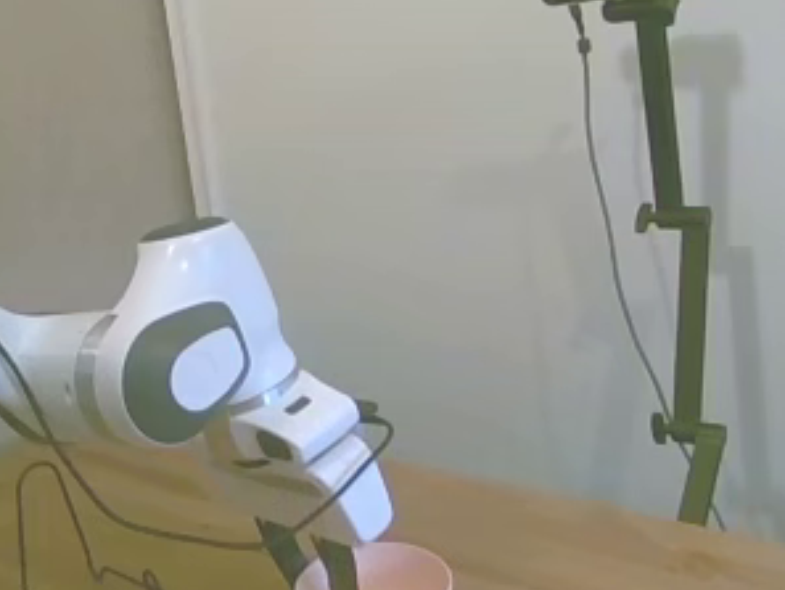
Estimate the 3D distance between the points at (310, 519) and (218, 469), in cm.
10.8
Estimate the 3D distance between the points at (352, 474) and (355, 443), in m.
0.024
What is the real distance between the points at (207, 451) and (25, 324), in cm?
20.0
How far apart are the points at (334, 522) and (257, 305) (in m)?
0.169
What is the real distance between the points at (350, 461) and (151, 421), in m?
0.156
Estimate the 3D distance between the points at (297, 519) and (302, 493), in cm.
3.4
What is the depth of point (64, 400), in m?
0.706
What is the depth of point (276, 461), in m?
0.762
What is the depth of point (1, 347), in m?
0.719
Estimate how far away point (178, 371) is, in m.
0.673
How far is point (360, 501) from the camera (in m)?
0.740
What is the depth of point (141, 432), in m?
0.676
